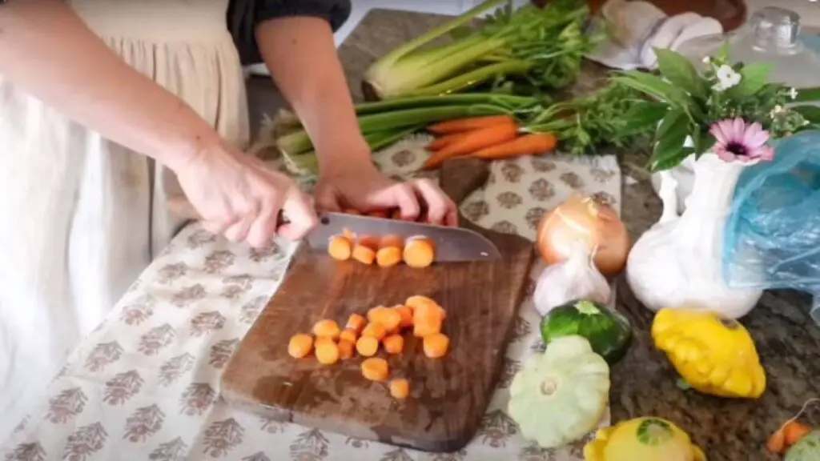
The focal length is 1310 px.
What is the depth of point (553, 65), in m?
1.65
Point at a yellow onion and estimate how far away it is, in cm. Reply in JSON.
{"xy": [585, 232], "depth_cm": 123.9}
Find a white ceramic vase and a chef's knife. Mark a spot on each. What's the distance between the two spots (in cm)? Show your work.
White ceramic vase: pixel (690, 246), depth: about 117.4 cm
Chef's knife: pixel (382, 226), depth: about 126.8 cm
Difference across the image: about 27.8 cm
Depth difference = 126.8 - 117.4 = 9.4 cm
Straight-line distance = sqrt(difference across the image^2 + depth difference^2) = sqrt(27.8^2 + 9.4^2) = 29.3 cm
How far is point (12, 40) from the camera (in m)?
1.13
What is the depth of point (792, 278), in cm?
118.6
